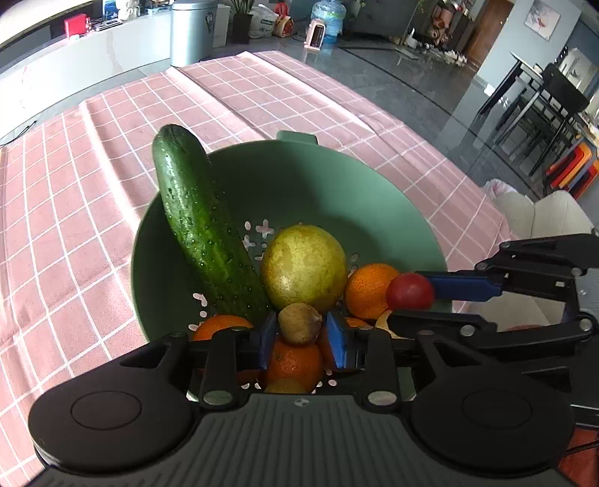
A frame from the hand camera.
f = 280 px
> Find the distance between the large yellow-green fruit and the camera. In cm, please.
About 17.4 centimetres.
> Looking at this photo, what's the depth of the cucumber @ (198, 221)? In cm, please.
About 14.1 centimetres.
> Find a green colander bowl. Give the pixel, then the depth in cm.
(318, 187), 22.9 centimetres
